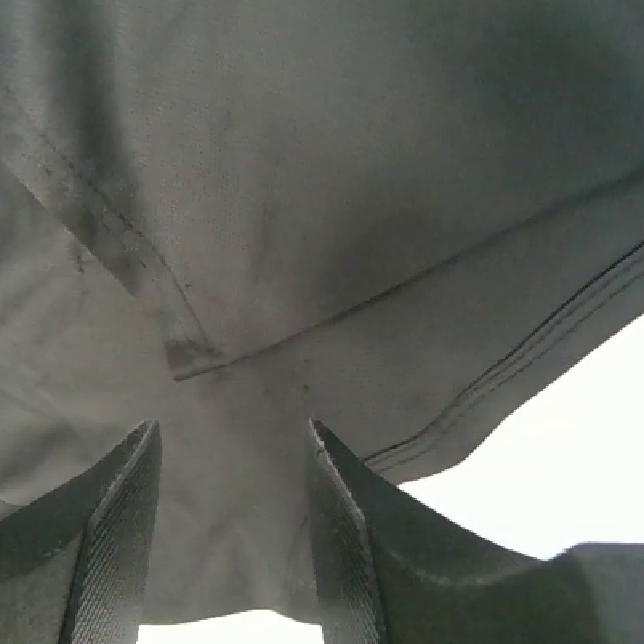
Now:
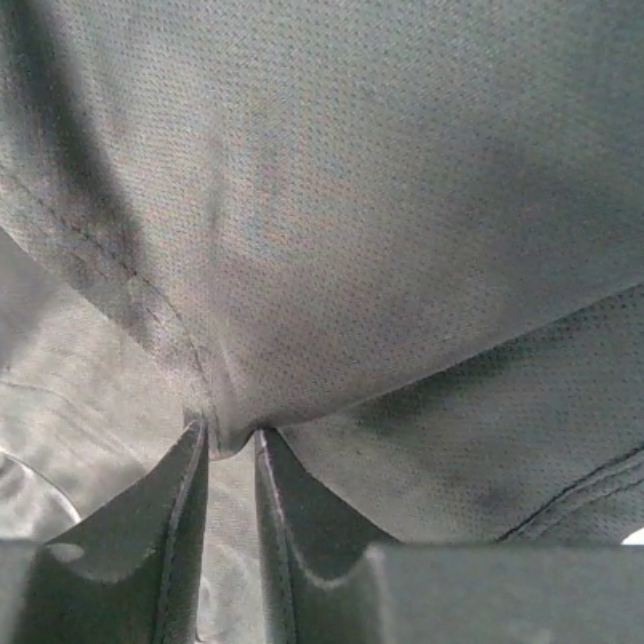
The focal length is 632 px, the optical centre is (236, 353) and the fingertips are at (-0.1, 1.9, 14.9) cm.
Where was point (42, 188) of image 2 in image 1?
[66, 145]
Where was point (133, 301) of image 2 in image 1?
[126, 251]
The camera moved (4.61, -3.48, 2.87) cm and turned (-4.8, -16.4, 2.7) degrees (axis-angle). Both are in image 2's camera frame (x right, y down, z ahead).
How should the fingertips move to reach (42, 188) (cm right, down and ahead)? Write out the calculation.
Same point in image 1: (66, 145)
Lens distortion: small
Corrected for the turn = (66, 145) rotated by (4.8, 16.4, -2.7) degrees = (238, 97)
Shift in x = 238 − 42 = 196 px
Pixels from centre = 238 − 236 = 2 px
Depth = (focal length × move right − pixels from centre × move ahead) ÷ shift = (632 × 4.61 − 2 × 2.87) ÷ 196 = (2913.52 − 5.74) ÷ 196 = 2907.78 ÷ 196 = 14.8 cm
Right of the camera = (x − centre x) × depth ÷ focal length = (42 − 236) × 14.8 ÷ 632 = -4.5 cm
Down from the camera = (y − centre y) × depth ÷ focal length = (188 − 353) × 14.8 ÷ 632 = -3.9 cm
Offset = (right, down, depth) − fingertips = (-4.5, -3.9, 14.8) − (-0.1, 1.9, 14.9) = (-4.4, -5.8, -0.1) cm
If I closed now, would that point be between the fingertips? no
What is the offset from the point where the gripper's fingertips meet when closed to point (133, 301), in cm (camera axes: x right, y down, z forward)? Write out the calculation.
Same point in image 1: (126, 251)
Lens distortion: small
Corrected for the turn = (126, 251) rotated by (4.8, 16.4, -2.7) degrees = (302, 198)
Shift in x = 302 − 133 = 169 px
Pixels from centre = 302 − 236 = 66 px
Depth = (focal length × move right − pixels from centre × move ahead) ÷ shift = (632 × 4.61 − 66 × 2.87) ÷ 169 = (2913.52 − 189.42) ÷ 169 = 2724.1 ÷ 169 = 16.1 cm
Right of the camera = (x − centre x) × depth ÷ focal length = (133 − 236) × 16.1 ÷ 632 = -2.6 cm
Down from the camera = (y − centre y) × depth ÷ focal length = (301 − 353) × 16.1 ÷ 632 = -1.3 cm
Offset = (right, down, depth) − fingertips = (-2.6, -1.3, 16.1) − (-0.1, 1.9, 14.9) = (-2.5, -3.2, 1.2) cm
If I closed now, would that point be between the fingertips? no
